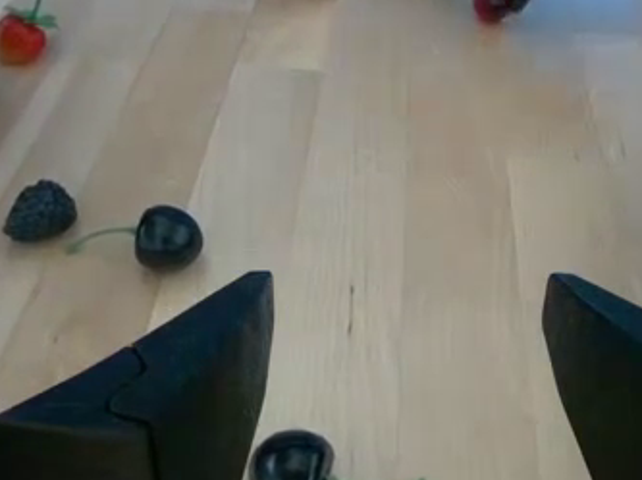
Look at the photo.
How far back from the lens is the green stem at (78,243)? Round it. Answer: Approx. 0.25 m
How far back from the lens is the blackberry at (39,220)? Round it. Answer: Approx. 0.24 m
Let me know whether the blackberry at (39,220) exceeds 0.013 m in width. Answer: Yep
